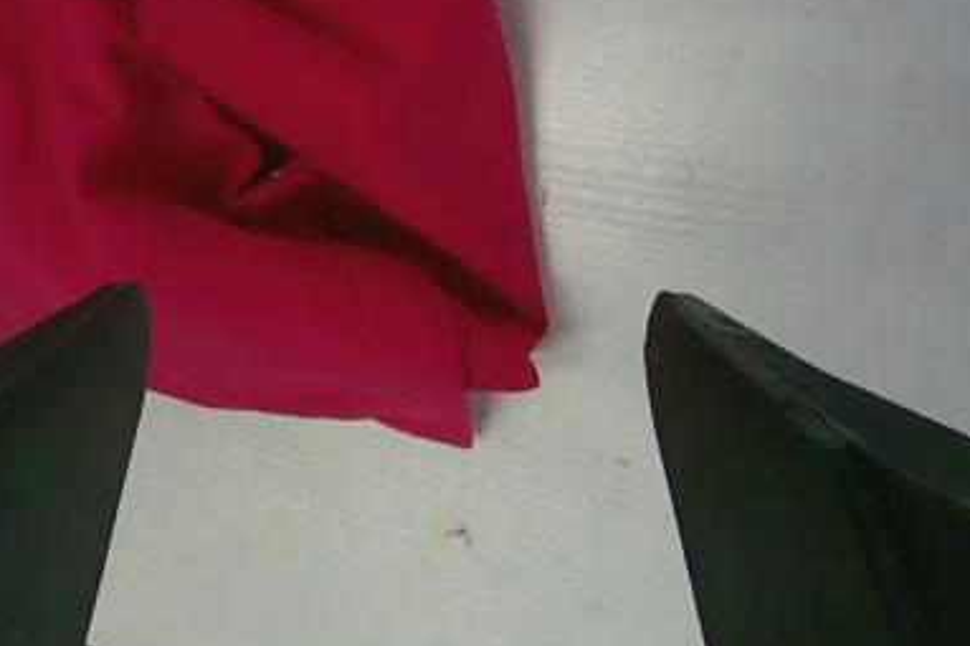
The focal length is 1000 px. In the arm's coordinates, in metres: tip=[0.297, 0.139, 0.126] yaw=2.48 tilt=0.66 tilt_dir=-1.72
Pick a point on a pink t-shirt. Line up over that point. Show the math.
Pink t-shirt: pixel (196, 62)
Going straight down, the gripper lands at: (567, 122)
Gap right in the picture ≈ -0.081 m
Gap up in the picture ≈ 0.018 m
Picture right, in the arm's axes = (cos(yaw), sin(yaw)) = (cos(2.48), sin(2.48)) = (-0.789, 0.614)
Picture up, in the arm's axes = (-sin(yaw), cos(yaw)) = (-0.614, -0.789)
Move = gap right · picture right + gap up · picture up = -0.081 · (-0.789, 0.614) + 0.018 · (-0.614, -0.789) = (0.053, -0.064) m
Target = tip + move = (0.297, 0.139) + (0.053, -0.064) = (0.350, 0.075) m
Length of the move = √(0.053² + (-0.064)²) = 0.083 m
Lined up to begin with (within 0.02 m)? 0.083 ≥ 0.02, so no
